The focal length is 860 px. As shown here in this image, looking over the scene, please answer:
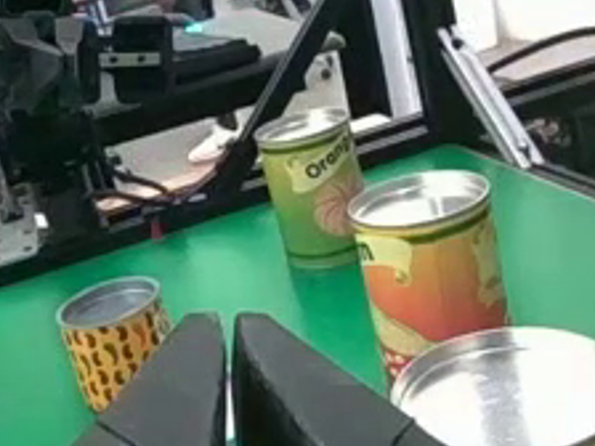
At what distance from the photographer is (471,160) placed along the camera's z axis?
0.806m

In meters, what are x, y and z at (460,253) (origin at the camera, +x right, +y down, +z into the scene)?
(0.073, 0.014, 0.420)

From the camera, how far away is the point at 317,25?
805 mm

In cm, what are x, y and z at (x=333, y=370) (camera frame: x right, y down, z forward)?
(0.3, 1.5, 8.8)

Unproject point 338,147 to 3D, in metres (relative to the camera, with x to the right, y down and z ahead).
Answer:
(0.026, -0.053, 0.618)

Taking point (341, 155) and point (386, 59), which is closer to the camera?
point (341, 155)

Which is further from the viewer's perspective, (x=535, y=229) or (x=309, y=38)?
(x=309, y=38)

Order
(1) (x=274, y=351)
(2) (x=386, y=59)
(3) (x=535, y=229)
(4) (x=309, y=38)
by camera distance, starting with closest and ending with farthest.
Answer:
(1) (x=274, y=351), (3) (x=535, y=229), (4) (x=309, y=38), (2) (x=386, y=59)

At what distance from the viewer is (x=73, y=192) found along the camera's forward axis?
2.427 ft

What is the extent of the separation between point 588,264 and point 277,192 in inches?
8.22

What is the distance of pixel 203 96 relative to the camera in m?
1.209

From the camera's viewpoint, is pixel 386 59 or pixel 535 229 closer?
pixel 535 229

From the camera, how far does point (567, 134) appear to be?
913 millimetres

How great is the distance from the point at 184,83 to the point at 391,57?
1.236 feet

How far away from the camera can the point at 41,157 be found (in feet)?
2.335

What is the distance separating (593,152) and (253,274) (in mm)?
435

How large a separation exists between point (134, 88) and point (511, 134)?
0.344 m

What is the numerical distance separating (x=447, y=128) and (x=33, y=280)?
41.8 cm

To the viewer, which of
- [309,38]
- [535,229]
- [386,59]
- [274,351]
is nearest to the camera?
[274,351]

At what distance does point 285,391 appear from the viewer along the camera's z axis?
0.269 feet

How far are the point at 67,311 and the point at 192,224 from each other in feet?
0.981

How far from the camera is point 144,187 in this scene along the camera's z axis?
841mm

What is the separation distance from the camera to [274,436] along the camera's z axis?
82 mm
